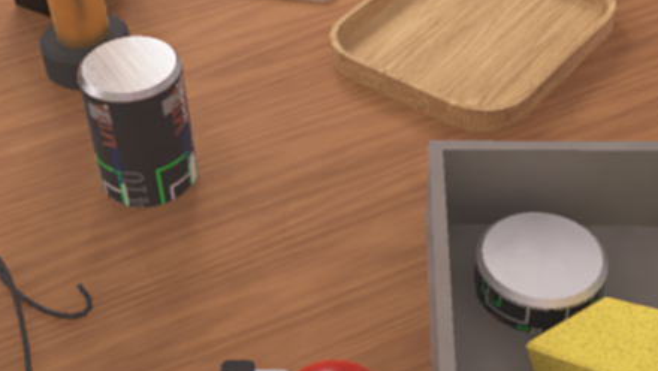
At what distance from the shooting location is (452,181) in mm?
751

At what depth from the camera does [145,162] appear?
2.522ft

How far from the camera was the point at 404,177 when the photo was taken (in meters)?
0.821

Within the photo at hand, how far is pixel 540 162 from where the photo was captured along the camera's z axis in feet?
2.412

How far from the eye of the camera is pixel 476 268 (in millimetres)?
713
